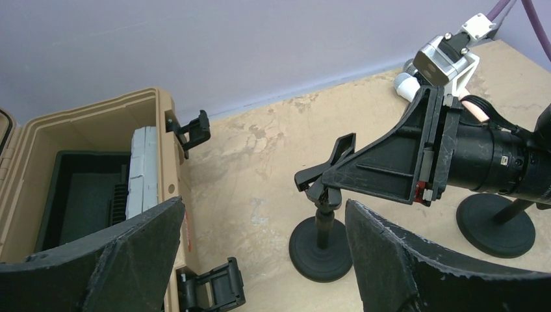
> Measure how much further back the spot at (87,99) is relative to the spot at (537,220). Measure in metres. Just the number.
0.110
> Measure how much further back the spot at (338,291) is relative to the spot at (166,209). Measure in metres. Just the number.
0.307
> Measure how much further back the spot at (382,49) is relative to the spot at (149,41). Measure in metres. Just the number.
0.174
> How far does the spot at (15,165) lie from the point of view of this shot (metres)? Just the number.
0.408
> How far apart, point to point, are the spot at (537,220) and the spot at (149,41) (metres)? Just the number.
0.749
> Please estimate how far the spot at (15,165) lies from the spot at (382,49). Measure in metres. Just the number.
0.763
